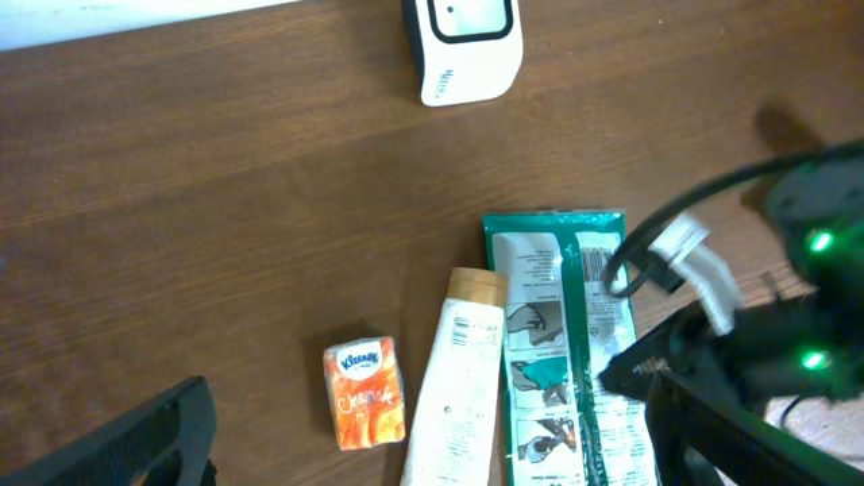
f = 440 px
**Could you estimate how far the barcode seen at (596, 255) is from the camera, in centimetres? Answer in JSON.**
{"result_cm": 40}

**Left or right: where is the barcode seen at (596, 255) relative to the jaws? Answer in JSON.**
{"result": "right"}

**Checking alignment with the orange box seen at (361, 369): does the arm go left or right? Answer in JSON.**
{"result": "left"}

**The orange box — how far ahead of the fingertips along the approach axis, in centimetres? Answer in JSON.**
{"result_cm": 19}

